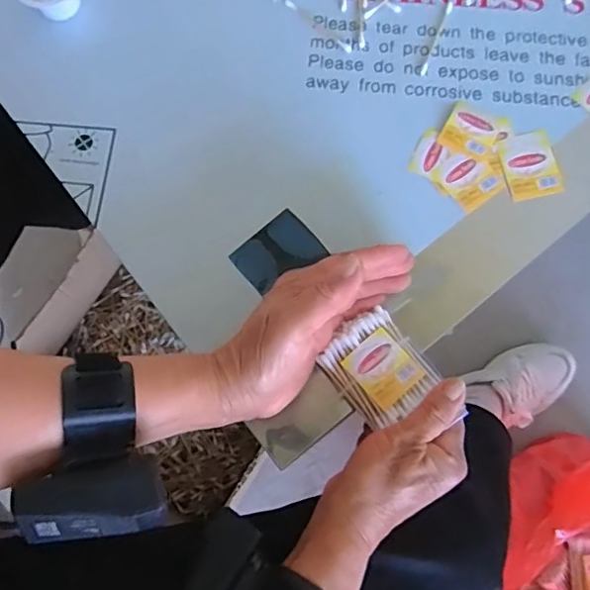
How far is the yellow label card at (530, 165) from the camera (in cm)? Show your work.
Endpoints: (520, 133), (538, 197)
True size: about 5.1 cm
Apparent size = sqrt((538 - 520)^2 + (197 - 133)^2) = 66 px
Focal length: about 550 px
Distance = focal length * true size / apparent size = 550 * 5.1 / 66 = 42.5 cm
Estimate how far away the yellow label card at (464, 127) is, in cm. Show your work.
Endpoints: (440, 129), (492, 155)
True size: about 4.5 cm
Apparent size = sqrt((492 - 440)^2 + (155 - 129)^2) = 58 px
Distance = focal length * true size / apparent size = 550 * 4.5 / 58 = 42.7 cm
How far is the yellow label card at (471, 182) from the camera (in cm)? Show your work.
Endpoints: (448, 157), (489, 199)
True size: about 4.5 cm
Apparent size = sqrt((489 - 448)^2 + (199 - 157)^2) = 59 px
Distance = focal length * true size / apparent size = 550 * 4.5 / 59 = 41.9 cm
